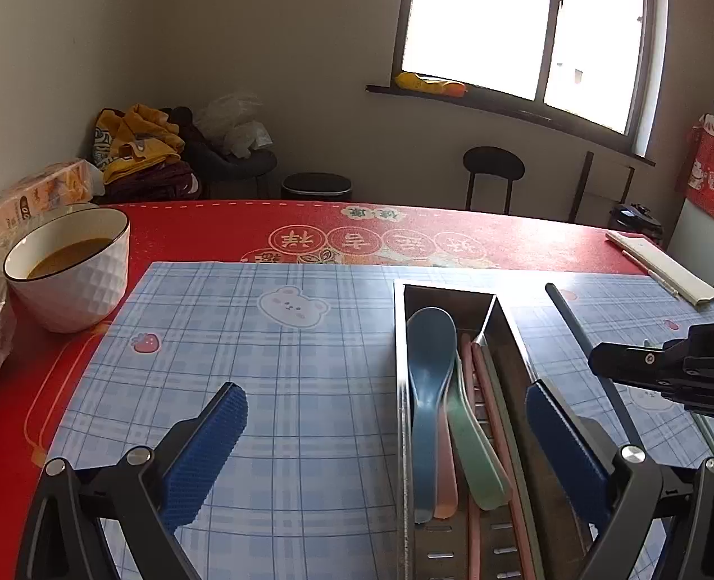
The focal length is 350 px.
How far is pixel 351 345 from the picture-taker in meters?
0.28

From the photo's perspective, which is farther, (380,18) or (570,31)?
(570,31)

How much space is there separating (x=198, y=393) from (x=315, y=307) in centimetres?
13.4

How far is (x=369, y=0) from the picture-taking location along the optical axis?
878mm

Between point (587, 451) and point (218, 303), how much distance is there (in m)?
0.30

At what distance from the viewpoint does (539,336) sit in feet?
0.99

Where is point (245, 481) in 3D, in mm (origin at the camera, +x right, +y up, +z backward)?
(-66, -109, -170)

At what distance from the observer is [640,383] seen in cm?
12.5

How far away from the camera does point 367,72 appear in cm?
102.5

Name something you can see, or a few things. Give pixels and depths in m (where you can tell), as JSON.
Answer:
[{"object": "blue spoon", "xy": [429, 360], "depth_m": 0.225}, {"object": "pen", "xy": [654, 276], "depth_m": 0.440}, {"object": "tissue box", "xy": [33, 194]}, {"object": "green spoon", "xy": [477, 461], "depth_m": 0.169}, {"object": "metal utensil tray", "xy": [505, 338], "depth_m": 0.250}]

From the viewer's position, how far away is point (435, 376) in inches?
8.46

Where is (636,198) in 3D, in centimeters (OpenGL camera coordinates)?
(148.8, 49.0, -136.3)

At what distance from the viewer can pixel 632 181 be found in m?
1.31

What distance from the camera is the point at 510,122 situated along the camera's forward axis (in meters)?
1.15

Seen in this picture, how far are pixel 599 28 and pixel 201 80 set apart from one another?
181.6 centimetres

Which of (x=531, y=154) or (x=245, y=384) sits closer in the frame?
(x=245, y=384)

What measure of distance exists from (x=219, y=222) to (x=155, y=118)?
550 millimetres
